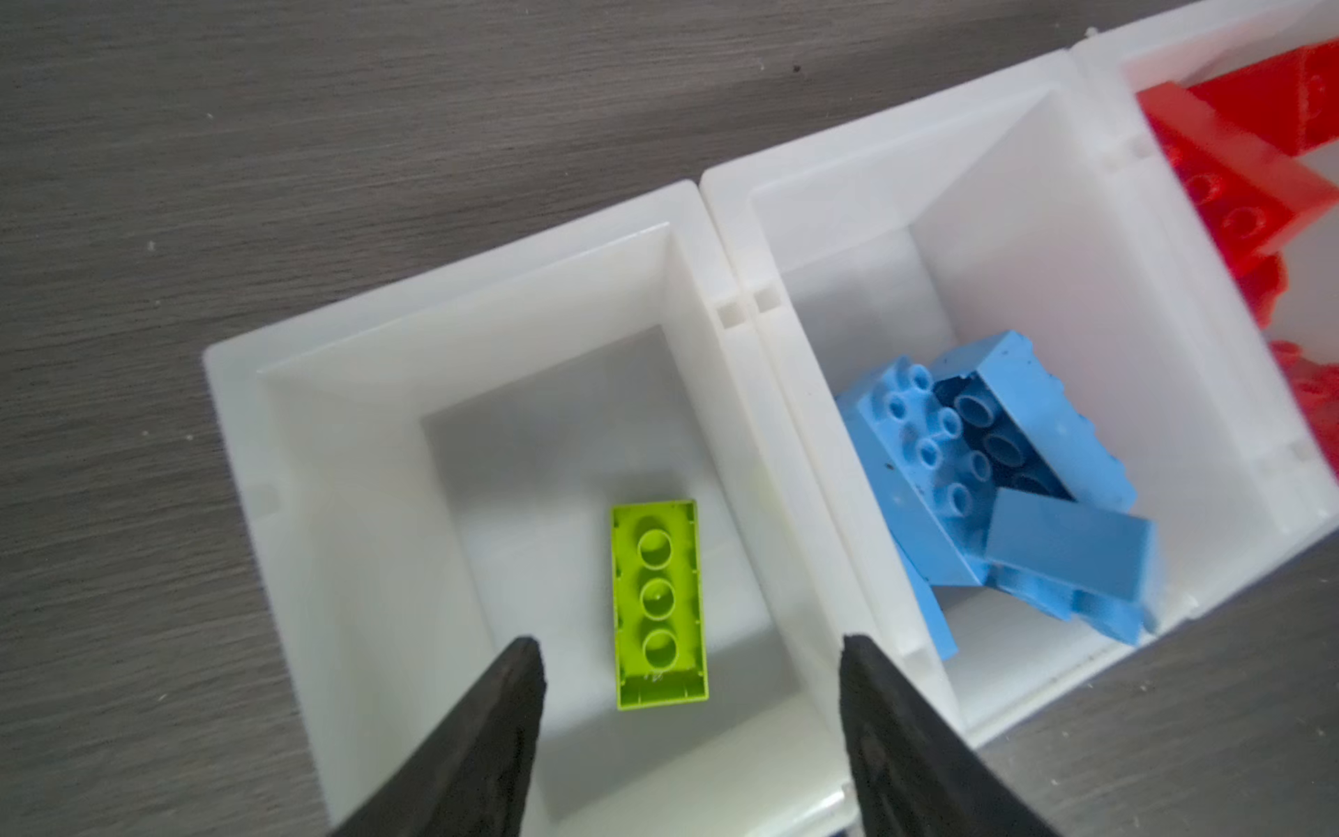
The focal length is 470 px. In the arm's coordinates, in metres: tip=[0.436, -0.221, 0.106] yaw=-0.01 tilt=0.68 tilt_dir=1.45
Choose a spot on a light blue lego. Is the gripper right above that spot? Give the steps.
Light blue lego: pixel (1071, 556)
Going straight down, the gripper lands at: (662, 598)
Offset right in the picture ≈ 0.101 m
Offset up in the picture ≈ 0.018 m
Picture right, in the arm's axes = (cos(yaw), sin(yaw)) = (cos(-0.01), sin(-0.01)) = (1.000, -0.010)
Picture up, in the arm's axes = (-sin(yaw), cos(yaw)) = (0.010, 1.000)
Move = offset right · picture right + offset up · picture up = 0.101 · (1.000, -0.010) + 0.018 · (0.010, 1.000) = (0.101, 0.017) m
New position = tip + move = (0.436, -0.221) + (0.101, 0.017) = (0.537, -0.204) m
Length of the move = √(0.101² + 0.017²) = 0.102 m
Lined up (within 0.02 m)? 0.102 ≥ 0.02, so no
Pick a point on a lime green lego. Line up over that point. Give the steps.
Lime green lego: pixel (653, 533)
Going straight down, the gripper lands at: (662, 598)
Offset right in the picture ≈ -0.003 m
Offset up in the picture ≈ 0.021 m
Picture right, in the arm's axes = (cos(yaw), sin(yaw)) = (cos(-0.01), sin(-0.01)) = (1.000, -0.010)
Picture up, in the arm's axes = (-sin(yaw), cos(yaw)) = (0.010, 1.000)
Move = offset right · picture right + offset up · picture up = -0.003 · (1.000, -0.010) + 0.021 · (0.010, 1.000) = (-0.003, 0.021) m
New position = tip + move = (0.436, -0.221) + (-0.003, 0.021) = (0.433, -0.200) m
Length of the move = √((-0.003)² + 0.021²) = 0.021 m
Already lined up (within 0.02 m)? 0.021 ≥ 0.02, so no
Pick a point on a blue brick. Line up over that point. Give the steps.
Blue brick: pixel (1048, 455)
Going straight down, the gripper lands at: (662, 598)
Offset right in the picture ≈ 0.116 m
Offset up in the picture ≈ 0.044 m
Picture right, in the arm's axes = (cos(yaw), sin(yaw)) = (cos(-0.01), sin(-0.01)) = (1.000, -0.010)
Picture up, in the arm's axes = (-sin(yaw), cos(yaw)) = (0.010, 1.000)
Move = offset right · picture right + offset up · picture up = 0.116 · (1.000, -0.010) + 0.044 · (0.010, 1.000) = (0.116, 0.043) m
New position = tip + move = (0.436, -0.221) + (0.116, 0.043) = (0.552, -0.178) m
Length of the move = √(0.116² + 0.043²) = 0.124 m
Already lined up (within 0.02 m)? 0.124 ≥ 0.02, so no
